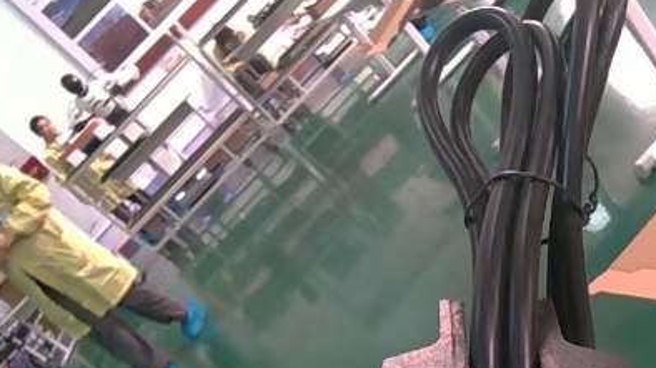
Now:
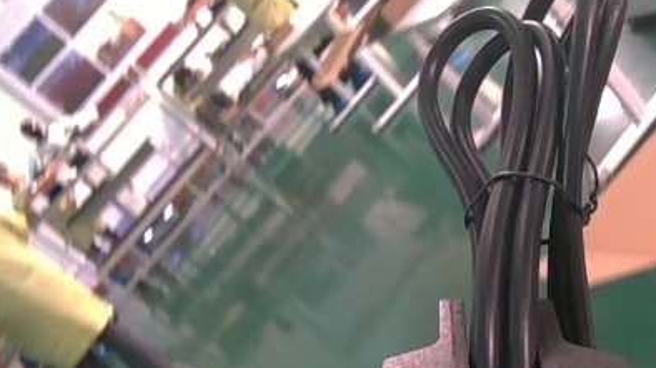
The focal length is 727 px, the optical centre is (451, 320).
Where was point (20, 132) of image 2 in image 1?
[61, 85]
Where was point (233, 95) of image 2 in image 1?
[273, 61]
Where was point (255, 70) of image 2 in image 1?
[296, 37]
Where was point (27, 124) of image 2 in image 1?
[68, 77]
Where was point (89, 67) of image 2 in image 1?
[132, 24]
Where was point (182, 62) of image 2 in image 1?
[224, 24]
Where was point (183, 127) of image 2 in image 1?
[222, 89]
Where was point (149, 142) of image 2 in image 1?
[187, 102]
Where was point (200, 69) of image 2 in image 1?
[242, 31]
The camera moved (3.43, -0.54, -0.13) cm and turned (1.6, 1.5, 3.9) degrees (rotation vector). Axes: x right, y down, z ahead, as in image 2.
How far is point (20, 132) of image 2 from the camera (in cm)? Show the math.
In image 1: (61, 85)
Lens distortion: small
Without the rotation = (61, 85) rotated by (-1.6, -1.5, -3.9) degrees = (25, 132)
Shift in x = 25 - 20 = 5 px, too small to triangulate
Depth by eye ≈ 596.5 cm
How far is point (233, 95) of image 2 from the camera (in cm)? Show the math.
In image 1: (273, 61)
Lens distortion: small
Without the rotation = (273, 61) rotated by (-1.6, -1.5, -3.9) degrees = (238, 95)
Shift in x = 238 - 233 = 5 px, too small to triangulate
Depth by eye ≈ 576.9 cm
